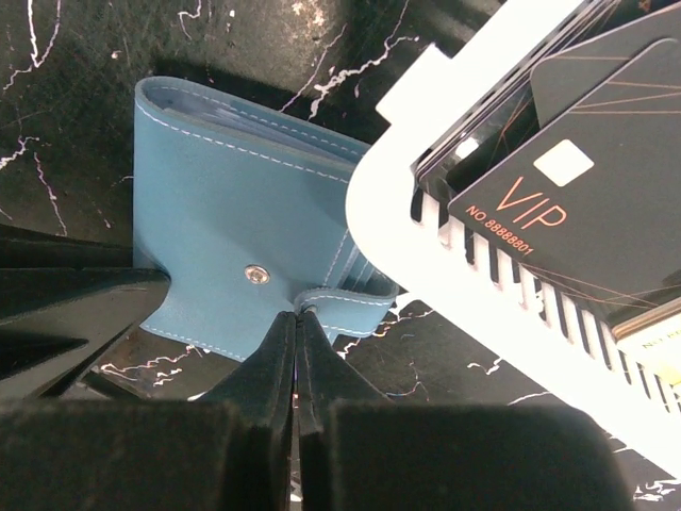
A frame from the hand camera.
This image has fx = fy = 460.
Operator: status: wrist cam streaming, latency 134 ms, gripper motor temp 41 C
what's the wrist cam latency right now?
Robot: 134 ms
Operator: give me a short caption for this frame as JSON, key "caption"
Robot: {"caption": "Gripper at a blue wallet beside a white basket of cards"}
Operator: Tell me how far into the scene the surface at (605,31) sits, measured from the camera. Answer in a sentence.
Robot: The depth is 0.094 m.
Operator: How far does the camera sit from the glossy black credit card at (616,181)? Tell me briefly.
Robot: 0.112 m from the camera.
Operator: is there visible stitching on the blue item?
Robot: yes, light stitching along its edges
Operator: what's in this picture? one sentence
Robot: Dark gripper fingers are at a blue stitched wallet on a black marbled surface, next to a white basket holding dark cards, one of which is marked VIP.
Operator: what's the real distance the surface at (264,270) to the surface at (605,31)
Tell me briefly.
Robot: About 0.107 m, straight-line.
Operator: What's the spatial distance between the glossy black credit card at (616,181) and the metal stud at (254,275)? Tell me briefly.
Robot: Looks like 0.104 m.
